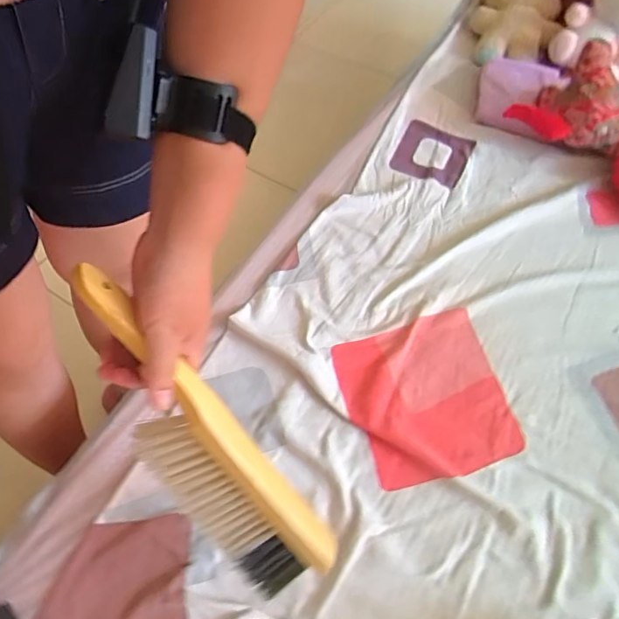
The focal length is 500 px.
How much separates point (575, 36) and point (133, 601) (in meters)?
1.145

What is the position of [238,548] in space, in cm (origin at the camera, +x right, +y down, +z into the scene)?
(-6.4, 20.8, 42.3)

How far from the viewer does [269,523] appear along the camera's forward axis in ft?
1.317

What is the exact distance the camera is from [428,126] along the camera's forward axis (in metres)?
0.986

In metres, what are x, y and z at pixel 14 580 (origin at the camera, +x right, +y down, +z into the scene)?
(-0.313, 0.287, 0.478)

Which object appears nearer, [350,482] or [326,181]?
[350,482]

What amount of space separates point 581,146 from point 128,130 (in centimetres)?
83.7

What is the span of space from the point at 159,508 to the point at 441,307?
47.0 cm

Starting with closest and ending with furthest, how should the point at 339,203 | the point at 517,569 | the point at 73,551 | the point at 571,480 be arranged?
the point at 73,551
the point at 517,569
the point at 571,480
the point at 339,203

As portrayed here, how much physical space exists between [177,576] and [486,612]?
323 mm

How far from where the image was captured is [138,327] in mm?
358

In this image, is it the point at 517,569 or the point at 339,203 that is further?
the point at 339,203

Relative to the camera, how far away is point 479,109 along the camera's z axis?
3.227 feet

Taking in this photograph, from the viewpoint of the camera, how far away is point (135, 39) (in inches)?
12.30

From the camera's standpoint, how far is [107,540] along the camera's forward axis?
0.511m

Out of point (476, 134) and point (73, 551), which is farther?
point (476, 134)

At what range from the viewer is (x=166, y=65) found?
0.333m

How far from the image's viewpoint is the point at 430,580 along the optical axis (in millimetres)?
550

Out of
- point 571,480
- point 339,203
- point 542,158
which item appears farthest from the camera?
point 542,158

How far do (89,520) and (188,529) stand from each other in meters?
0.112

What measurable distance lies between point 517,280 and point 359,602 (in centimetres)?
49.9

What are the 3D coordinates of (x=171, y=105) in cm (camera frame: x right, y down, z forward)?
(-9.4, -13.5, 33.1)

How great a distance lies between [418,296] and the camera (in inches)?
29.74
